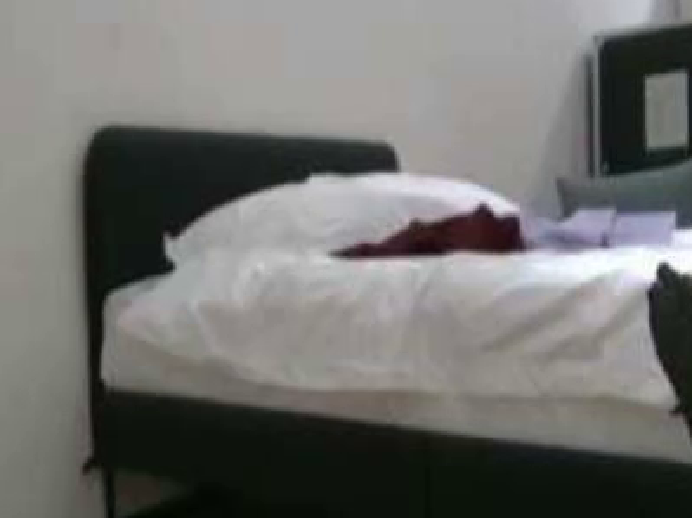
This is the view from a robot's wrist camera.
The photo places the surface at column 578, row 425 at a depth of 1.39 m.
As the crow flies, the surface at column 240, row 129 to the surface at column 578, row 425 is 1.48 m.
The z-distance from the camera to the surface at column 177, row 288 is 1.97 m.
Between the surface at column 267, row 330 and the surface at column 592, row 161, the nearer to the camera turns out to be the surface at column 267, row 330.
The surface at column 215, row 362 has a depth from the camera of 1.82 m.
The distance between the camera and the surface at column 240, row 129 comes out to 2.60 m.
